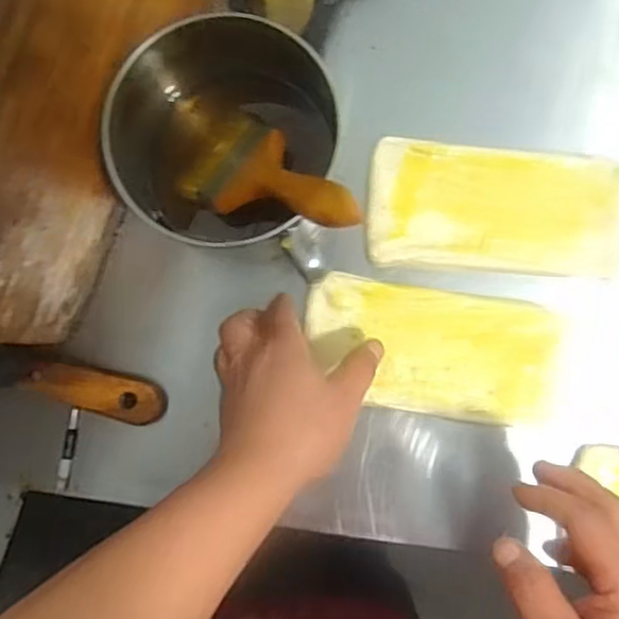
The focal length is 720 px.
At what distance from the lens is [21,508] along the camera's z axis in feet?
3.807

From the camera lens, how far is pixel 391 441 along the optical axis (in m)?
0.522

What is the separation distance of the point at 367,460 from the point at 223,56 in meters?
0.319

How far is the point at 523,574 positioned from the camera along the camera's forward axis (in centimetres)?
35.7

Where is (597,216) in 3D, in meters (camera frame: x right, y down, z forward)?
(0.207, -0.067, 0.511)

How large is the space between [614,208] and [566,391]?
0.136 m

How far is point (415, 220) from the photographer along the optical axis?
51.1 centimetres

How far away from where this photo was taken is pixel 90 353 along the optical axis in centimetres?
67.4

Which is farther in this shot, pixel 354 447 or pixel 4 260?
pixel 354 447

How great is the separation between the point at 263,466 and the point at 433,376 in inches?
6.65

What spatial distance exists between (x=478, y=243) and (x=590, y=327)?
0.341ft

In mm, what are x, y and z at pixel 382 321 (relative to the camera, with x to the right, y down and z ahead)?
(52, 8, 513)

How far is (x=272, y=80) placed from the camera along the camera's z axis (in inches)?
21.33

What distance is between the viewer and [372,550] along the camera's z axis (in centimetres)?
133.0

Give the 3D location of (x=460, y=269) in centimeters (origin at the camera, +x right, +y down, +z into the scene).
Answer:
(10.9, -2.9, 51.6)

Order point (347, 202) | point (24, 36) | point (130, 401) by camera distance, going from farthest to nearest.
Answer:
point (130, 401) > point (347, 202) > point (24, 36)

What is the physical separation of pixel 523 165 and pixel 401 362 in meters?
0.165

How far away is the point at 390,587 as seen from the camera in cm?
130.6

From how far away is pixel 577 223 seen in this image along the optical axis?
50.7 cm

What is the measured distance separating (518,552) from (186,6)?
405 mm

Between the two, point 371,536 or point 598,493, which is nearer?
point 598,493

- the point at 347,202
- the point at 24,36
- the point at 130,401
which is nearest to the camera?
the point at 24,36

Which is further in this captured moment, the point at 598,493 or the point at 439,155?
the point at 439,155
